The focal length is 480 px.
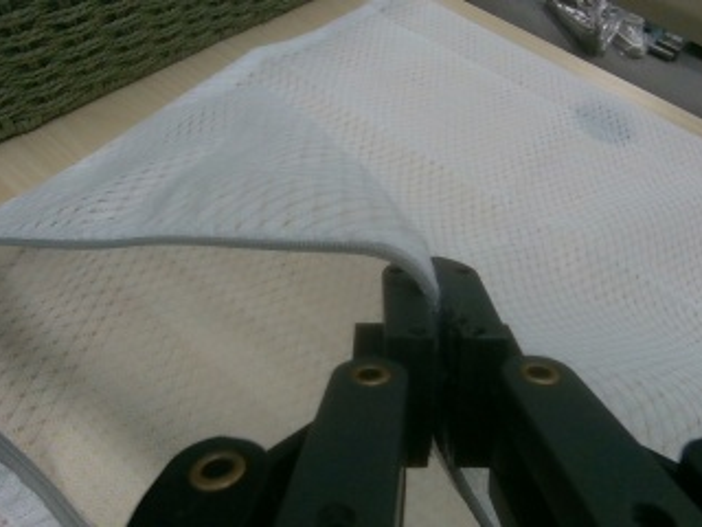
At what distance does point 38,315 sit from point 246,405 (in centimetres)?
9.8

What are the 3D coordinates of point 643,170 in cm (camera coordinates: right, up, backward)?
(20.4, 6.5, -31.7)

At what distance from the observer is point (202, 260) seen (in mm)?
237

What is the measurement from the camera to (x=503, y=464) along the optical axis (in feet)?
0.233

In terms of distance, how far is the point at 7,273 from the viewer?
220 mm

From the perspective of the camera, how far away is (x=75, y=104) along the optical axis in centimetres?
29.0

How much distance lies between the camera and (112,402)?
0.633ft

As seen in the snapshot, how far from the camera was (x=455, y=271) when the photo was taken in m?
0.110

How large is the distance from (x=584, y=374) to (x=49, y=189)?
0.272 meters

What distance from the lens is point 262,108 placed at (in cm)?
30.3

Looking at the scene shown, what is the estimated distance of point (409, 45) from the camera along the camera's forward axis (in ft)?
1.231

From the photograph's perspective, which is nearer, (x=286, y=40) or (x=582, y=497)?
(x=582, y=497)

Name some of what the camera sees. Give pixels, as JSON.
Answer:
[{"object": "mesh bag", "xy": [597, 220]}]

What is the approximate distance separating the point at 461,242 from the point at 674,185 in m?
0.172

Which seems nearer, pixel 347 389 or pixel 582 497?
pixel 582 497

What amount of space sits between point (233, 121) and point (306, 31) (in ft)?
0.436

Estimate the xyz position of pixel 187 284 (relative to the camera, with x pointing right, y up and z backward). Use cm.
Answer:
(-7.6, -1.0, -22.9)

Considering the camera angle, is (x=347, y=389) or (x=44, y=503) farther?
(x=44, y=503)
